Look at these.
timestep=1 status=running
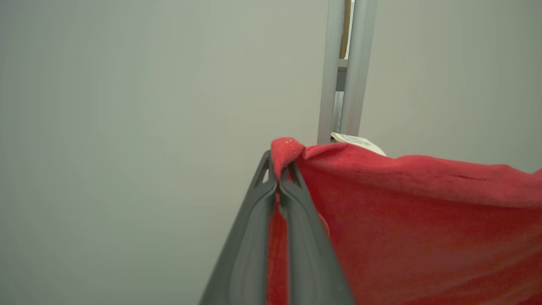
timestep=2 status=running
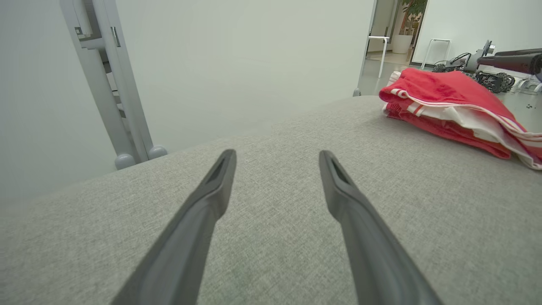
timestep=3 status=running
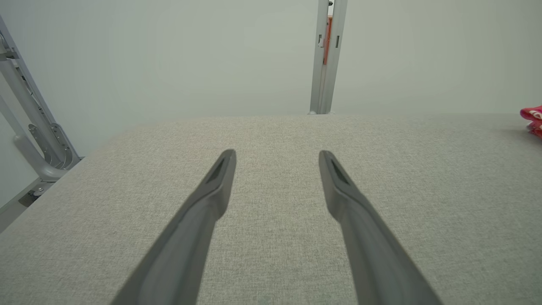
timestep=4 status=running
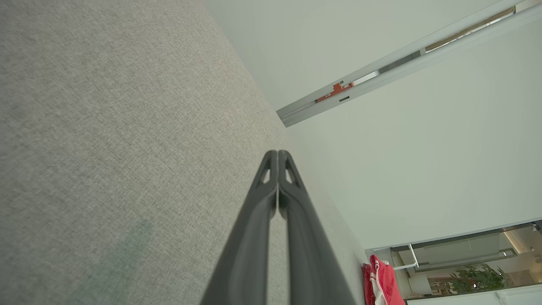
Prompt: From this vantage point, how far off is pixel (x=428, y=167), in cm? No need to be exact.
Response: 79 cm.

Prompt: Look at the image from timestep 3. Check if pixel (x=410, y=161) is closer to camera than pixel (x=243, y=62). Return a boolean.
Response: True

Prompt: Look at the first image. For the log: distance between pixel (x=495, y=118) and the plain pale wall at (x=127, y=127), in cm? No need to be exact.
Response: 78 cm.

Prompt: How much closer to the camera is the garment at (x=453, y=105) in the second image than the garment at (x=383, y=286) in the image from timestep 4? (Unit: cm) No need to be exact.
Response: 24 cm.

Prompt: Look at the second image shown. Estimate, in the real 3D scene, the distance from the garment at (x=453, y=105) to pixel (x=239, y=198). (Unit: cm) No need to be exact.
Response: 28 cm.

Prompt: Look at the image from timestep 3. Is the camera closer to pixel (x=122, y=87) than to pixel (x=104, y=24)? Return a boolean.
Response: False

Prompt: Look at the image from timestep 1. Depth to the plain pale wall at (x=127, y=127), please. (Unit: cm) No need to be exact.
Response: 39 cm.

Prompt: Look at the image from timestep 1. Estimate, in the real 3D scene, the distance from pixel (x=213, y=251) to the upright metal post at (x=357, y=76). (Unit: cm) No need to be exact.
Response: 49 cm.

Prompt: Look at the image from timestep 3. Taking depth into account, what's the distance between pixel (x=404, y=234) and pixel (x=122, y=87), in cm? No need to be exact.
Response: 89 cm.

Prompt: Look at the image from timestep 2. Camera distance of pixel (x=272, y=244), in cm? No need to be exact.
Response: 13 cm.

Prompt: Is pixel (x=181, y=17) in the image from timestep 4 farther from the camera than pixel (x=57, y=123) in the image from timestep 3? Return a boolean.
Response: False

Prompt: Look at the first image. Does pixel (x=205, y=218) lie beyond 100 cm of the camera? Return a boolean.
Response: False

